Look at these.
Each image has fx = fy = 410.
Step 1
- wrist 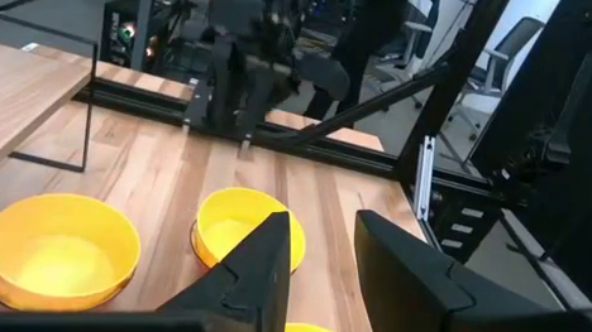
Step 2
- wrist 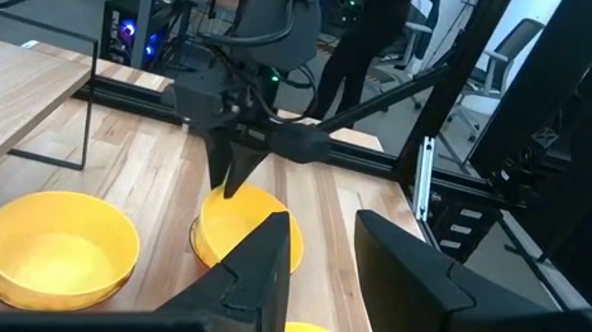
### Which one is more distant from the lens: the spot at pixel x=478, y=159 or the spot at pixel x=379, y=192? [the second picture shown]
the spot at pixel x=478, y=159

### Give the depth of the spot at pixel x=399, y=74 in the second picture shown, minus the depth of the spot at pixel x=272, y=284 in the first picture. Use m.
3.57 meters

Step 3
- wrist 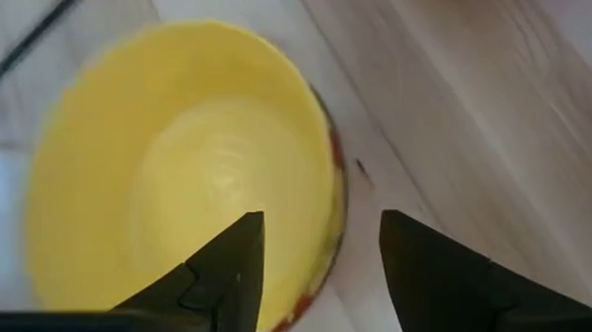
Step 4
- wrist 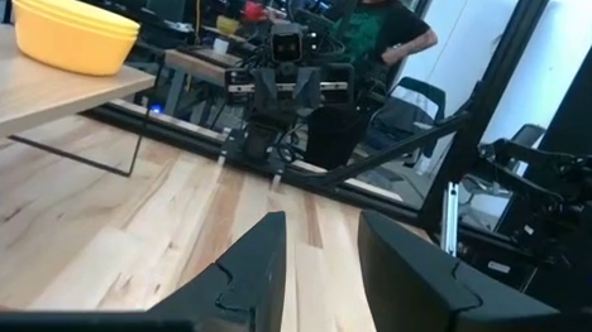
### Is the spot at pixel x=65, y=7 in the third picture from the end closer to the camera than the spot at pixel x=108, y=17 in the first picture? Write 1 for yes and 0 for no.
0

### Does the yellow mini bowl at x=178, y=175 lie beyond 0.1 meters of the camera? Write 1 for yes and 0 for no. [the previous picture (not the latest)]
1

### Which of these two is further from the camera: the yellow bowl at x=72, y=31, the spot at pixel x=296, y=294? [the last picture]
the spot at pixel x=296, y=294

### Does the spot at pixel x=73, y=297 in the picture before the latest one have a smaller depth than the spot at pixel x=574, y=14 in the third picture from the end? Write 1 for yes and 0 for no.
1

